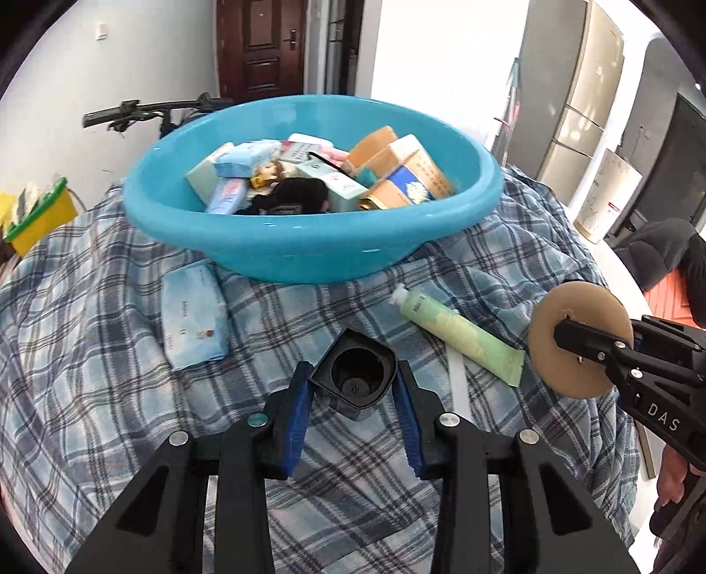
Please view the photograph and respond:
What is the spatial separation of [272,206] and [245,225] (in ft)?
0.36

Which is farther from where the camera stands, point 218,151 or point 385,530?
point 218,151

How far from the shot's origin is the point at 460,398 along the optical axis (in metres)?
0.17

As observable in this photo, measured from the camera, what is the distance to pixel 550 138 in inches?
41.50

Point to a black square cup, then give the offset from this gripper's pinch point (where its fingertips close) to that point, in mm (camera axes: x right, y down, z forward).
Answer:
(353, 378), offset (0, 2, -8)

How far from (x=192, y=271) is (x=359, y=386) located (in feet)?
0.53

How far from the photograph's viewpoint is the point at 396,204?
198 mm

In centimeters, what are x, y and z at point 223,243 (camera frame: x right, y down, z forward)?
(-5.7, -2.4, 10.9)

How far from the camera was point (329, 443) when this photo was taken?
139mm

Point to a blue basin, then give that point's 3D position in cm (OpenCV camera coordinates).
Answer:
[308,247], at (-1.9, -2.2, 11.2)

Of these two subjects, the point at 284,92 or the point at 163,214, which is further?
the point at 284,92

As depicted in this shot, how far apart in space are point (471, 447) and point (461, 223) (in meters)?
0.11

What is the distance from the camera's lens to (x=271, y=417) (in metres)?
0.08

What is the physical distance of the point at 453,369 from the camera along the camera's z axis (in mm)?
181

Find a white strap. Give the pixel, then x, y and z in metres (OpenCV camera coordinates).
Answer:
(456, 375), at (0.074, 0.055, 0.178)

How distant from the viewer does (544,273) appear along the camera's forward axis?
228 mm

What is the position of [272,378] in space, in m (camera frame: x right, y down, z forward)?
(-0.052, 0.052, 0.165)

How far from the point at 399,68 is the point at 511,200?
1.31 meters

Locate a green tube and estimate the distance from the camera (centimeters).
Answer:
[459,337], 18.2 centimeters

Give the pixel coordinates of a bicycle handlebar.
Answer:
(103, 117)

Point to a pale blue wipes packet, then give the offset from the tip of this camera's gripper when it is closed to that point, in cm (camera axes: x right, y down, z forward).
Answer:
[191, 319], offset (-11.4, -2.0, 3.8)

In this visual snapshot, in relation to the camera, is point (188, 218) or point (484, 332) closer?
point (188, 218)

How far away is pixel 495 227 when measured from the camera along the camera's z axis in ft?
0.74
